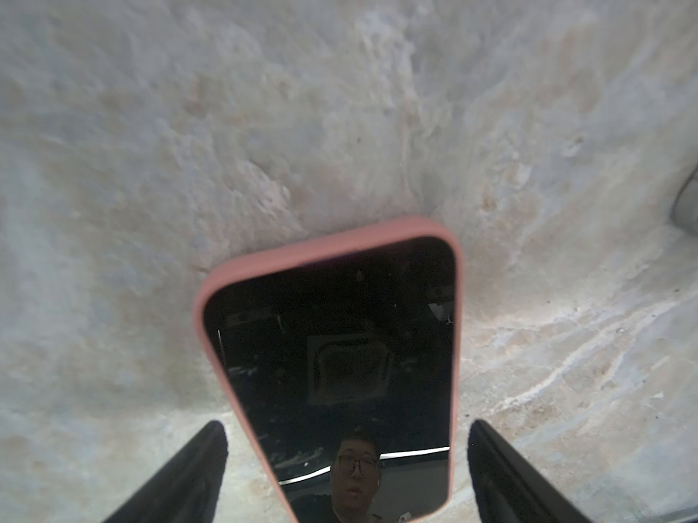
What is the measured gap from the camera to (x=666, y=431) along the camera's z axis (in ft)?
0.613

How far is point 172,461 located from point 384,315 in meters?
0.066

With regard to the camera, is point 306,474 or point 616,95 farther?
point 306,474

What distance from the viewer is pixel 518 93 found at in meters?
0.079

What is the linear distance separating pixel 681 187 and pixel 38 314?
203 millimetres

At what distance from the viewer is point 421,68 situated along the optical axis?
0.071 meters

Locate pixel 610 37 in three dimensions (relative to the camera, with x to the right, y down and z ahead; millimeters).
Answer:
(68, -54, 78)

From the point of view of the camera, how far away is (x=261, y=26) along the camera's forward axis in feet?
0.202

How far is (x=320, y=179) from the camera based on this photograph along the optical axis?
7.7 cm

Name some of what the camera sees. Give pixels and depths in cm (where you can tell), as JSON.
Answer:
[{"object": "phone", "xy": [333, 353], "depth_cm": 8.9}, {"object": "pink case", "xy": [325, 242]}]

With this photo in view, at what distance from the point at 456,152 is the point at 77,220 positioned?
9.6 cm

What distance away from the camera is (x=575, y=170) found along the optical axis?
0.302 feet

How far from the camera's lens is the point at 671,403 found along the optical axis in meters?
0.172

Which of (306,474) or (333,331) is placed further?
(306,474)

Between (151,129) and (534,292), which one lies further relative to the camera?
(534,292)

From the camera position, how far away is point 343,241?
78 mm

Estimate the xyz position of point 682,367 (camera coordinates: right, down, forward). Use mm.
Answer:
(179, 53, 157)

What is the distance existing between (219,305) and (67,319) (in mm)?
42
